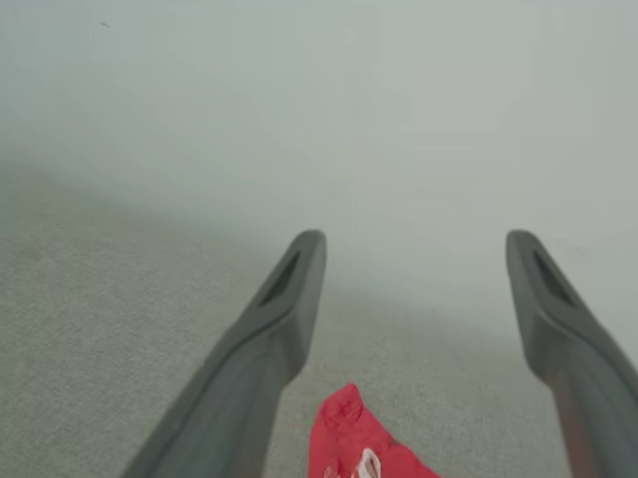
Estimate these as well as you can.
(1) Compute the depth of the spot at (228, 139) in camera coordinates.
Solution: approx. 24.6 in
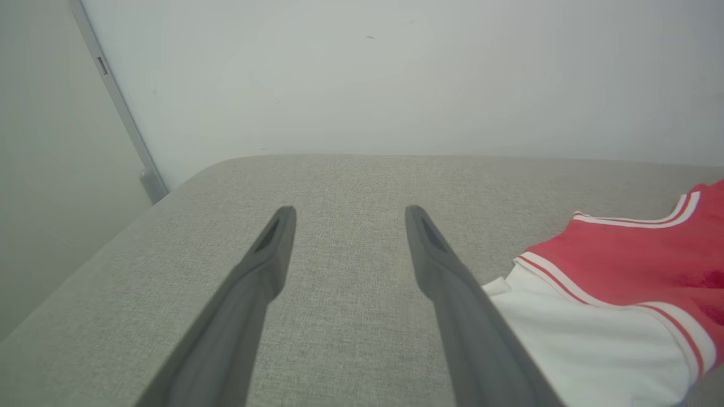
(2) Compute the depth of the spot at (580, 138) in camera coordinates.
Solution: approx. 21.4 in
